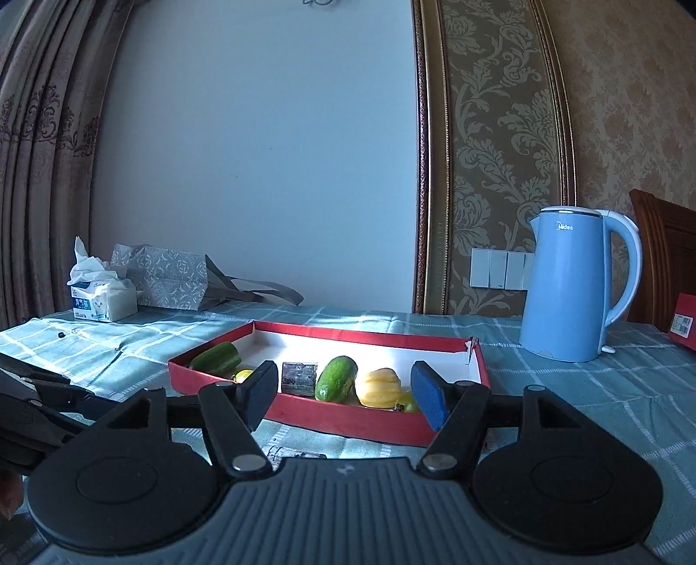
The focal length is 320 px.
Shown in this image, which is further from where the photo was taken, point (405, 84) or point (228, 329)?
point (405, 84)

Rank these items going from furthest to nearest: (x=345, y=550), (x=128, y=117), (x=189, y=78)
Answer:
(x=128, y=117), (x=189, y=78), (x=345, y=550)

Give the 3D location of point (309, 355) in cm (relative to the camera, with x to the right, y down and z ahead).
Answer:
(-4.7, 8.7, 42.1)

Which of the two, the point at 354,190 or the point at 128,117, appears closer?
the point at 354,190

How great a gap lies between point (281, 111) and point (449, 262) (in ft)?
2.014

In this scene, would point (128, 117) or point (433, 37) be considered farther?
point (128, 117)

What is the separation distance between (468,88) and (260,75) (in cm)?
59.9

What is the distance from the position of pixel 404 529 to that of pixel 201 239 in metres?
1.002

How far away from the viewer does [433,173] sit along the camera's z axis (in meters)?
0.690

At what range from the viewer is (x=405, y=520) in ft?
0.136

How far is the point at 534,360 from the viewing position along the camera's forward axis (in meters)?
0.411

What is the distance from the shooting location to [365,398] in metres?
0.296

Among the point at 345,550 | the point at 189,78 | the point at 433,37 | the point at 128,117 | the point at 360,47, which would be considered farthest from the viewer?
the point at 128,117

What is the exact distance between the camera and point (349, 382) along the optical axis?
1.007ft

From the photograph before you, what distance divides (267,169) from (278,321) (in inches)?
18.63

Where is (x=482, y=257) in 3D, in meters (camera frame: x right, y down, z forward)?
(0.315, -0.071, 0.700)

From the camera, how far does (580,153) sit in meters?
0.651

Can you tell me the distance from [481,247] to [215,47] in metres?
1.059

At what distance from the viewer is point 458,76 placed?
25.47 inches

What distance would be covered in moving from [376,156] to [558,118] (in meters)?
0.497

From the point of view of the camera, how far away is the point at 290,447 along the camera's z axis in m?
0.236

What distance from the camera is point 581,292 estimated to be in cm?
38.8

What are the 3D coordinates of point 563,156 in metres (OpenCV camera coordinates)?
(0.539, -0.326, 0.620)
